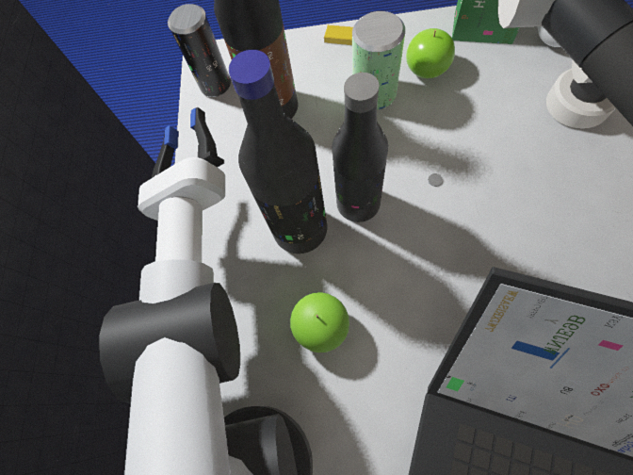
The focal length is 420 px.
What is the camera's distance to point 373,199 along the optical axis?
20.24 inches

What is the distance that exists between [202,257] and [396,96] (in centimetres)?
37.2

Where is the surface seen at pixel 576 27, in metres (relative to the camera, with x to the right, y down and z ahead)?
(0.202, -0.164, 0.339)

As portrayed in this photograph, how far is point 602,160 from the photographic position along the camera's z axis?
571 millimetres

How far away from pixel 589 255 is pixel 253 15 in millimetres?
486

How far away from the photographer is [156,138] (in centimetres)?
144.0

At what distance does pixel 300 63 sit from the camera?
67.5 centimetres

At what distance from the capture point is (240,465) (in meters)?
0.33

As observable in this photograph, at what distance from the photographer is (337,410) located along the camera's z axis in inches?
19.12

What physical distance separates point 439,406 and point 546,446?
0.361 ft

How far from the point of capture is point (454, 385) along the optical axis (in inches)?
17.60

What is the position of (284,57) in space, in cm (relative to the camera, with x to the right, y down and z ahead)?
(-4.3, -23.2, 53.3)

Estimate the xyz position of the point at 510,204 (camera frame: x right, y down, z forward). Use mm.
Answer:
(251, -44, 560)

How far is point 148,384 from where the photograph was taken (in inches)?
12.28

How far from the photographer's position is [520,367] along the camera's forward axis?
392 mm

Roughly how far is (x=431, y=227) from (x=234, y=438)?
1.159 ft

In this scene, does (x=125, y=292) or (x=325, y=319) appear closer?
(x=325, y=319)

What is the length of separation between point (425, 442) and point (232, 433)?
0.22 metres

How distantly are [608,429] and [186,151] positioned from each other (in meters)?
0.61
